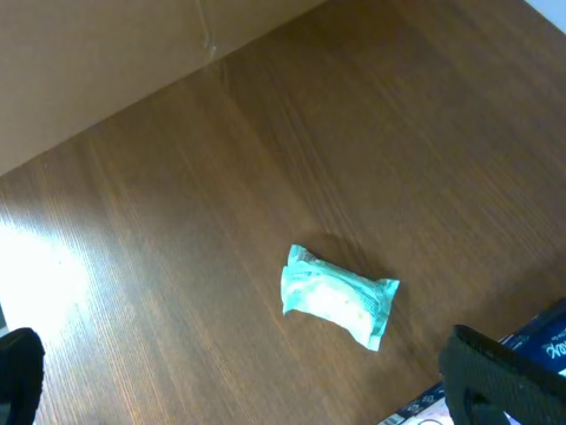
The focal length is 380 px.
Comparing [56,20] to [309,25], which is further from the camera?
[309,25]

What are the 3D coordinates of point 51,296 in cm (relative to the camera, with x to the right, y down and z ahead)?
(-28.0, 10.2, 44.2)

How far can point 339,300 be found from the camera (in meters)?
0.391

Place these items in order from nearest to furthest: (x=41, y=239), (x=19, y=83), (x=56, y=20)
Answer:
(x=56, y=20)
(x=19, y=83)
(x=41, y=239)

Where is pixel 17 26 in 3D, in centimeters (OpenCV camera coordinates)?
(-26.0, -18.2, 35.4)

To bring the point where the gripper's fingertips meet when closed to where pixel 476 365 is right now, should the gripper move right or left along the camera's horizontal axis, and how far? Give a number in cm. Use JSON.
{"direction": "right", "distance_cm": 4.4}

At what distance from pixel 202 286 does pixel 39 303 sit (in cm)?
20.1

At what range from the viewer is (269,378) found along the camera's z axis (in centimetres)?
40.3

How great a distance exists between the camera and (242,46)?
21.91 inches

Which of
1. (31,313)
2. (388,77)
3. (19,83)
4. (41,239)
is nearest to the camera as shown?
(19,83)

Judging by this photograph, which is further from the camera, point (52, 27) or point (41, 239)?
point (41, 239)

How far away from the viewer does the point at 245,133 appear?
50.7 cm

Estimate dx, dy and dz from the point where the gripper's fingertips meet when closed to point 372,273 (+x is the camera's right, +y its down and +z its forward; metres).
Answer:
(0.106, 0.034, 0.342)

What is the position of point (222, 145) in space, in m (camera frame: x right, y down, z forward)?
(-0.081, -0.088, 0.502)

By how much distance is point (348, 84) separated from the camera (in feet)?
1.724

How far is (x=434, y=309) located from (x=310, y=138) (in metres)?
0.249

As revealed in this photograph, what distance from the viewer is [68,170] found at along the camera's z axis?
500 millimetres

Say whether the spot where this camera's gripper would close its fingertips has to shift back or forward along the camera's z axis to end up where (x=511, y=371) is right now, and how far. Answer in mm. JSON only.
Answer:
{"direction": "back", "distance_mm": 25}

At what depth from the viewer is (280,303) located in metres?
0.429

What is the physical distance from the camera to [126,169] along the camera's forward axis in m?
0.497

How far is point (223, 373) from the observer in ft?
1.332

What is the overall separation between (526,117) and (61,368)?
56.4cm

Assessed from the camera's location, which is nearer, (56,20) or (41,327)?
(56,20)

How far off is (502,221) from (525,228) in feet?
0.079

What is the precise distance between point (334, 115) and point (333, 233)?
16.2cm

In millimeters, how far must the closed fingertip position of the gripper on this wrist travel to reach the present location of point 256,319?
341

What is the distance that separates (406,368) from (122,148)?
0.439 meters
